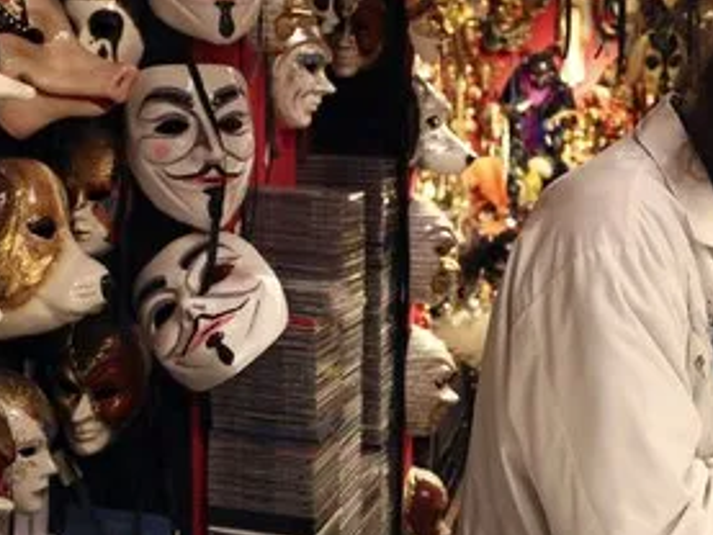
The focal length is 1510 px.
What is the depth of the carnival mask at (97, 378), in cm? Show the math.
Edge pixels: (99, 317), (105, 449)
Real size ≈ 21.0 cm
Size in pixels = √((105 − 99)² + (449 − 317)²) = 132 px
Distance = focal length × real size ÷ size in pixels = 1510 × 21.0 ÷ 132 = 240.2 cm
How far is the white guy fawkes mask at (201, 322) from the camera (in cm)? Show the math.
Edge pixels: (150, 356), (264, 257)
Real size ≈ 25.8 cm
Size in pixels = √((264 − 150)² + (356 − 257)²) = 151 px
Distance = focal length × real size ÷ size in pixels = 1510 × 25.8 ÷ 151 = 258.0 cm
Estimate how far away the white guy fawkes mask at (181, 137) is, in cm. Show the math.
Edge pixels: (201, 64), (201, 231)
Real size ≈ 28.4 cm
Size in pixels = 231 − 64 = 167 px
Distance = focal length × real size ÷ size in pixels = 1510 × 28.4 ÷ 167 = 256.8 cm
